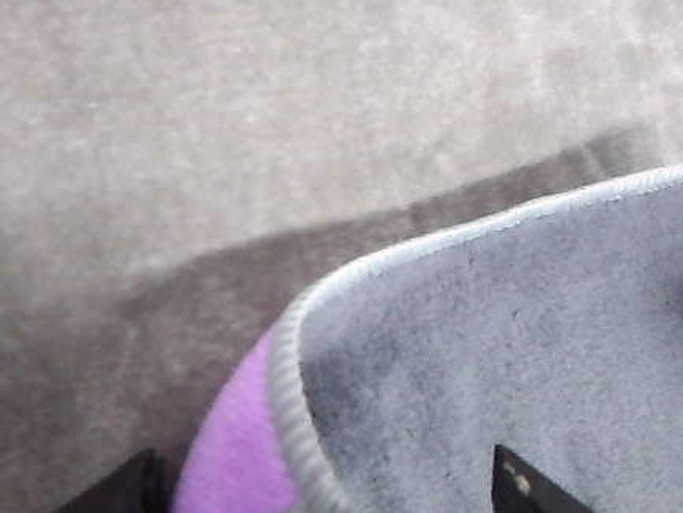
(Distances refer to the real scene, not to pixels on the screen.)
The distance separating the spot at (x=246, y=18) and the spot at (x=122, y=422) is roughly 84 millimetres.
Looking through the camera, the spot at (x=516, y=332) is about 188 millimetres away.
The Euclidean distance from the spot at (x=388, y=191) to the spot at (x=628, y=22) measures 130 millimetres.
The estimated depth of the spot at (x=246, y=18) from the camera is 150 millimetres.
